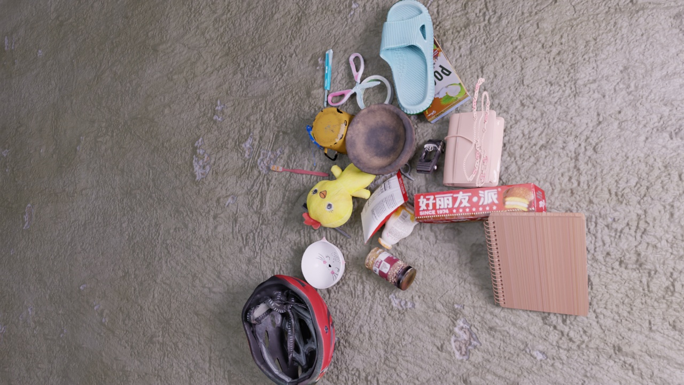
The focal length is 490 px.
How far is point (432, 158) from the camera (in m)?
1.058
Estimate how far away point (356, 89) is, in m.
1.207
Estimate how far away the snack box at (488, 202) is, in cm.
98.4
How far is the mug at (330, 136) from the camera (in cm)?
119.3
